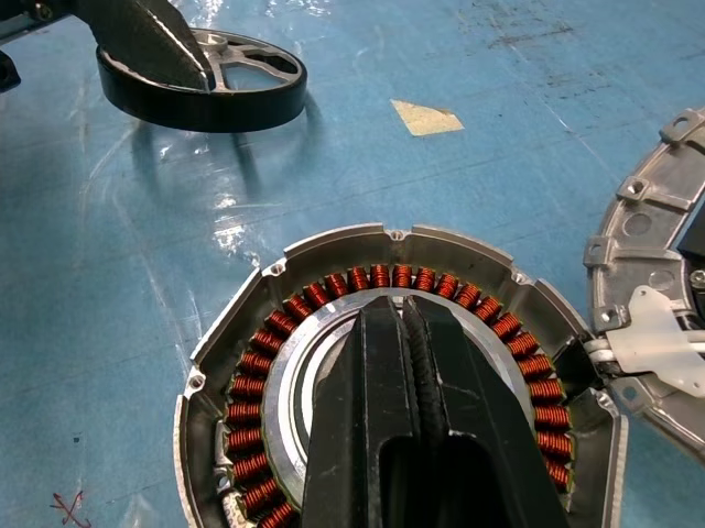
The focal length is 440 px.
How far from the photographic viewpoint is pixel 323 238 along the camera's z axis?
0.121 m

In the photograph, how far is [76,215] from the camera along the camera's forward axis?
0.537 feet

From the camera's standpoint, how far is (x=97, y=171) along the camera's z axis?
0.177 meters

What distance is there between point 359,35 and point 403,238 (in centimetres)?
17.0

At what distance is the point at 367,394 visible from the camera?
64mm

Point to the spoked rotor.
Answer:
[212, 87]

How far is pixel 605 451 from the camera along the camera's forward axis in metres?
0.092

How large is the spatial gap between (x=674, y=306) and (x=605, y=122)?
5.38 inches

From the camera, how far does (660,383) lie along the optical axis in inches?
3.52

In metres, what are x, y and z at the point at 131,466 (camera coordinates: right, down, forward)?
(-0.057, 0.054, 0.115)

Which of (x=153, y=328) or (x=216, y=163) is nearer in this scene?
(x=153, y=328)

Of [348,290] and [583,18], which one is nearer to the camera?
[348,290]

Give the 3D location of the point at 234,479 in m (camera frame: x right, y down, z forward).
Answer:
(-0.025, 0.047, 0.096)

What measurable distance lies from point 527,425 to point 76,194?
179 mm

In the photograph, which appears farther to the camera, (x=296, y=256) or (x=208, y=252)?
(x=208, y=252)

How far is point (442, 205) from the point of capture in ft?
0.550

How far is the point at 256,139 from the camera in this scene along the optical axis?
189 mm

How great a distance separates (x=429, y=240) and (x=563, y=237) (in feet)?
0.221
